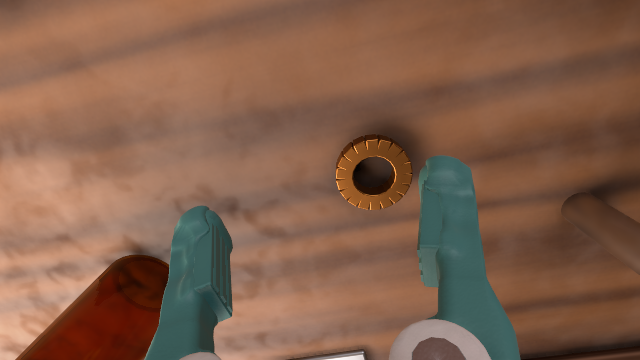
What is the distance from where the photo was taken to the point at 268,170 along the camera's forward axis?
238 millimetres

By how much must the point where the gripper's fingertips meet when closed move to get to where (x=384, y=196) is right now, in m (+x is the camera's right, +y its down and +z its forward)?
(0.045, 0.002, 0.104)

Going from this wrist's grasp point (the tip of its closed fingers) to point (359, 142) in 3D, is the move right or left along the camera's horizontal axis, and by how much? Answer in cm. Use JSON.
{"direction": "right", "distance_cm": 2.6}

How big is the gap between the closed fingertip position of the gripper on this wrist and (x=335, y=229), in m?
0.136

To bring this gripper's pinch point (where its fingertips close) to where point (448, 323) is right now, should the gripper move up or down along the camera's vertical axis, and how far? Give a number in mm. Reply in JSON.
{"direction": "down", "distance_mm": 19}

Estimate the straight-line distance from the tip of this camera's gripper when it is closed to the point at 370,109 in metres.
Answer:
0.116

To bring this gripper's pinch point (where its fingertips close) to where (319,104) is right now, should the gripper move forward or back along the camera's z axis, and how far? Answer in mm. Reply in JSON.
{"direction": "forward", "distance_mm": 95}

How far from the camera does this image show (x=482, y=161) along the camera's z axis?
229mm

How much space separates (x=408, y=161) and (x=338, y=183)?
0.161ft

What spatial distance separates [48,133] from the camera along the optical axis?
9.20 inches

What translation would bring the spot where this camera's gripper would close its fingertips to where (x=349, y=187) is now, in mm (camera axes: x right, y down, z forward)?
(21, -4, 102)

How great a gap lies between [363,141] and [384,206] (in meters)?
0.050

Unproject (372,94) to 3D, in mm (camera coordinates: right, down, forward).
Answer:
(35, -56, 214)

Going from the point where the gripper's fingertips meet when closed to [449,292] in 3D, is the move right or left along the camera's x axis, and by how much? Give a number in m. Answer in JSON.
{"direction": "right", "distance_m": 0.029}

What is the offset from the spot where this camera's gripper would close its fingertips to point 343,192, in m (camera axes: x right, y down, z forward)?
(0.017, -0.001, 0.104)

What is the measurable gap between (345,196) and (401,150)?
49 millimetres

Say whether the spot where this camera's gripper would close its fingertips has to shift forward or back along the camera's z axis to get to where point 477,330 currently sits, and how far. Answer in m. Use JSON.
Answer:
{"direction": "back", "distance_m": 0.060}

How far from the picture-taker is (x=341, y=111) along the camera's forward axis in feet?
0.719

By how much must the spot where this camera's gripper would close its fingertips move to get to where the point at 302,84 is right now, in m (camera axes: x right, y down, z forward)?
(-0.011, -0.072, 0.091)

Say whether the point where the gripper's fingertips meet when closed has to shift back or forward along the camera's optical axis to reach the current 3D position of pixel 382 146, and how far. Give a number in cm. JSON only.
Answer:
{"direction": "forward", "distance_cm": 9.0}
